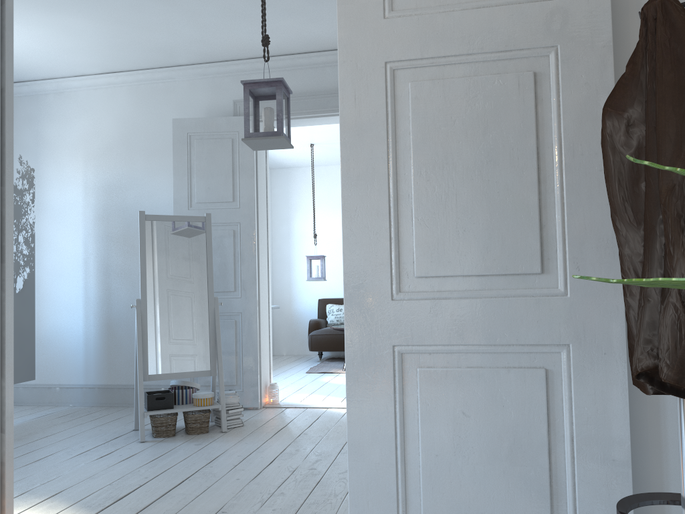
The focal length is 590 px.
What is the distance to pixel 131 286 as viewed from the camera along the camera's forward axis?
502 centimetres

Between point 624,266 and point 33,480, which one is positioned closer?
point 624,266

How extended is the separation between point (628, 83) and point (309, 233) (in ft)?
25.7

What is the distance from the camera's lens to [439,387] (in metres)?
1.45

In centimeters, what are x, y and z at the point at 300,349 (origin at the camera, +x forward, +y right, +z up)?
(881, -63, -121)

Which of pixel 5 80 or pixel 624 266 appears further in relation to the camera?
pixel 5 80

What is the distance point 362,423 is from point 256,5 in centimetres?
328

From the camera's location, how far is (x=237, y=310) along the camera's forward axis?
4.71 metres

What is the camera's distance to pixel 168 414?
13.4 feet

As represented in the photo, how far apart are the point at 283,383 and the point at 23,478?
3.21 metres

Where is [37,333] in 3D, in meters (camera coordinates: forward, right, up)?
(5.17, -2.66, -0.57)

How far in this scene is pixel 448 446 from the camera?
56.8 inches

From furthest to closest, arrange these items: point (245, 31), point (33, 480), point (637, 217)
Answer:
point (245, 31) > point (33, 480) > point (637, 217)

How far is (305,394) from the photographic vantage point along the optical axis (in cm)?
535

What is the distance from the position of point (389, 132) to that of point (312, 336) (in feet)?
21.2

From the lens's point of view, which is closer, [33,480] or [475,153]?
[475,153]

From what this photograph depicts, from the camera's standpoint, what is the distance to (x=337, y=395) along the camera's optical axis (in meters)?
5.24

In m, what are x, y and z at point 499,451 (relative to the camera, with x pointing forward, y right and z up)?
(1.42, 0.38, -0.44)

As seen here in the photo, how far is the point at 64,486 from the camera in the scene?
2.88 metres

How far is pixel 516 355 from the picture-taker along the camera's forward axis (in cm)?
143

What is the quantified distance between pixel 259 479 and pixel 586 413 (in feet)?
6.37

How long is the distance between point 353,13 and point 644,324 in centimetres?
103

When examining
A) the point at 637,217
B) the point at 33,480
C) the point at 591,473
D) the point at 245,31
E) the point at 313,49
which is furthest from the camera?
the point at 313,49
